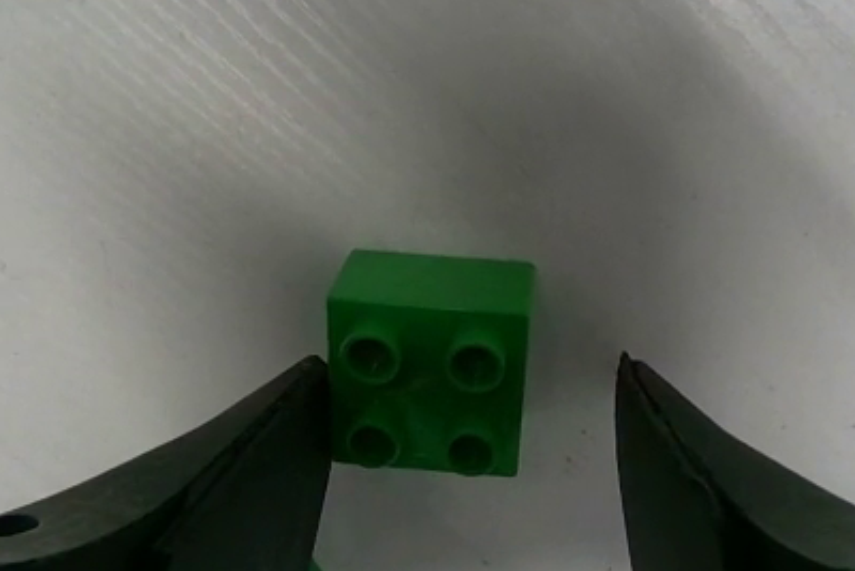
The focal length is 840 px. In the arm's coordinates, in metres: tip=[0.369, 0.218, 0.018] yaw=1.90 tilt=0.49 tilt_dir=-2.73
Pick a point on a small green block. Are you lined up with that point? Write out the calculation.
Small green block: at (426, 330)
Where the gripper would land: (473, 377)
Error right in the picture ≈ -0.006 m
Error up in the picture ≈ 0.016 m
Picture right, in the arm's axes = (cos(yaw), sin(yaw)) = (cos(1.90), sin(1.90)) = (-0.323, 0.946)
Picture up, in the arm's axes = (-sin(yaw), cos(yaw)) = (-0.946, -0.323)
Move = error right · picture right + error up · picture up = -0.006 · (-0.323, 0.946) + 0.016 · (-0.946, -0.323) = (-0.013, -0.011) m
Target = tip + move = (0.369, 0.218) + (-0.013, -0.011) = (0.356, 0.207) m
Distance to move = √((-0.013)² + (-0.011)²) = 0.017 m
Lined up (within 0.02 m)? 0.017 < 0.02, so yes
